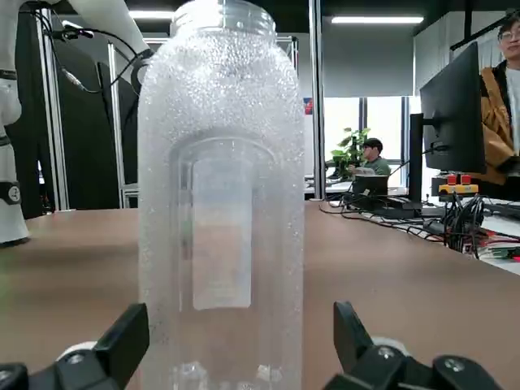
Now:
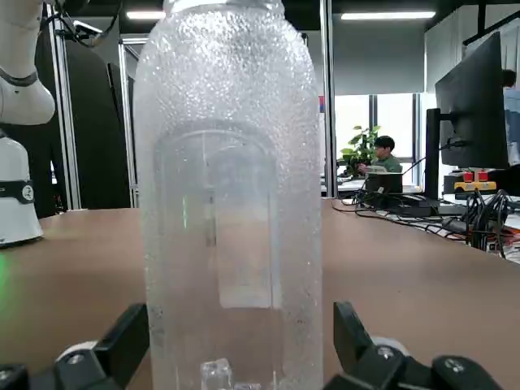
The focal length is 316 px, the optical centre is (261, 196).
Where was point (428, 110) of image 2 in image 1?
[412, 115]
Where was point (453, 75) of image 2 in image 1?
[435, 83]
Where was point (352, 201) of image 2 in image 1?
[339, 203]
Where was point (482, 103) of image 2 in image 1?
[462, 109]
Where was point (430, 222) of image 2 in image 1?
[412, 223]
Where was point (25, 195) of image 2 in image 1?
[12, 196]
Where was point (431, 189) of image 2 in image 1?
[414, 192]
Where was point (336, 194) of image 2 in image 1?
[324, 196]
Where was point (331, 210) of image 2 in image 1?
[319, 212]
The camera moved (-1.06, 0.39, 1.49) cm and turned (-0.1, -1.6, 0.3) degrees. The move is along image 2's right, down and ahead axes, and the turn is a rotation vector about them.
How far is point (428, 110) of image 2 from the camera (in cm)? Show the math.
In image 1: (412, 115)
Lens distortion: small
Without the rotation = (412, 115) rotated by (0.1, 1.6, -0.3) degrees = (423, 112)
Parallax in x = 423 − 428 = -5 px, too small to triangulate
Depth by eye ≈ 99.5 cm
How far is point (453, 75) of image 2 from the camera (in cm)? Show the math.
In image 1: (435, 83)
Lens distortion: small
Without the rotation = (435, 83) rotated by (0.1, 1.6, -0.3) degrees = (446, 80)
Parallax in x = 446 − 453 = -7 px, too small to triangulate
Depth by eye ≈ 95.0 cm
